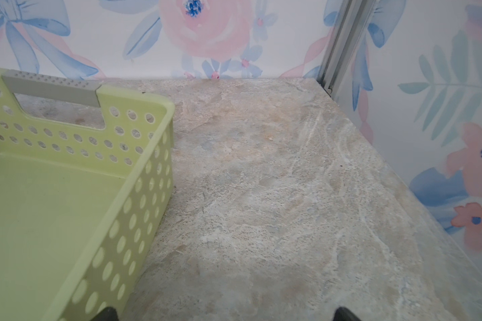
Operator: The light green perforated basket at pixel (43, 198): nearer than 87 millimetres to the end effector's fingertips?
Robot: no
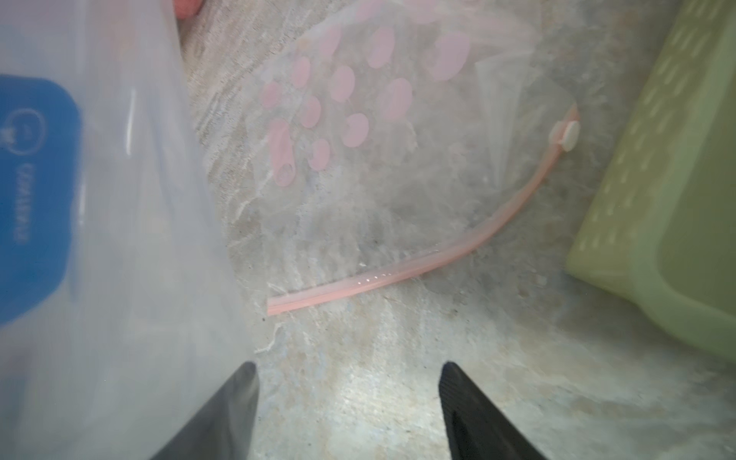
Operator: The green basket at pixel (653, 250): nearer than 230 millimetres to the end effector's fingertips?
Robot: yes
